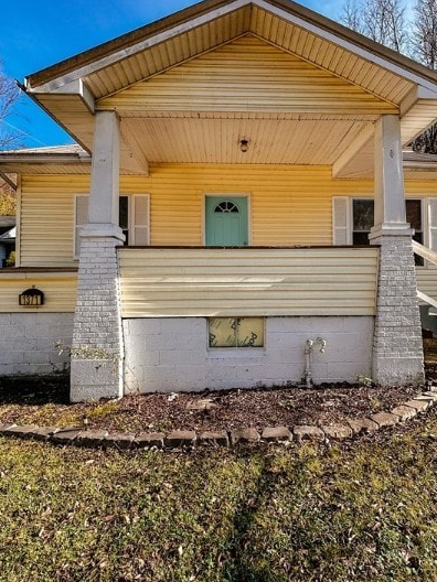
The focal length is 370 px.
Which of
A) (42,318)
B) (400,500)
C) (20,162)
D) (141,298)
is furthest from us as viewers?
(20,162)

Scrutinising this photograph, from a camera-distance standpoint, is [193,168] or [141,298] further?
[193,168]

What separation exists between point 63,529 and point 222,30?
555cm

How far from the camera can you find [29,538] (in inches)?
98.5

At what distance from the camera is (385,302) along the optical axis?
485cm

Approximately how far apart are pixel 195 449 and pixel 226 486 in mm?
663

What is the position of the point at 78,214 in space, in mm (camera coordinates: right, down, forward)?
(-2989, -1681, 8268)

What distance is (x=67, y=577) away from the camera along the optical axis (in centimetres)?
218

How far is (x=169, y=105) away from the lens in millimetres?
4941

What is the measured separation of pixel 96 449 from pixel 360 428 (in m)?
2.58

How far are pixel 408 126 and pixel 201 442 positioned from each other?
16.8ft

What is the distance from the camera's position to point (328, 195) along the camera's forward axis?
7768 mm

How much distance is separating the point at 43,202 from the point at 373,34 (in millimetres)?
22000

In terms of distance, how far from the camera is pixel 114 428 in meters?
3.97

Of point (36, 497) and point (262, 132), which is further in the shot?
point (262, 132)

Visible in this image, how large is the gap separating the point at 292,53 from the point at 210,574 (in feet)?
18.5

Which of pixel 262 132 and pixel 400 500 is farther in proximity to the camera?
pixel 262 132

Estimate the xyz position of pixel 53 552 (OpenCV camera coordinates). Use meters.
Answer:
(-0.99, 1.58, 2.37)

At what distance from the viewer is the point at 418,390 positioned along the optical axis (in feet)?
15.1

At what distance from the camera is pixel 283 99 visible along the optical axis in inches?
193

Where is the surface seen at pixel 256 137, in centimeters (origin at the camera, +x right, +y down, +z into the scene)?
(67, -265, 632)

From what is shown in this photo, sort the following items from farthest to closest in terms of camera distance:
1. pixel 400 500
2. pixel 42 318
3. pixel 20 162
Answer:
pixel 20 162
pixel 42 318
pixel 400 500

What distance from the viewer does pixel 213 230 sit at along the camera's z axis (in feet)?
25.8
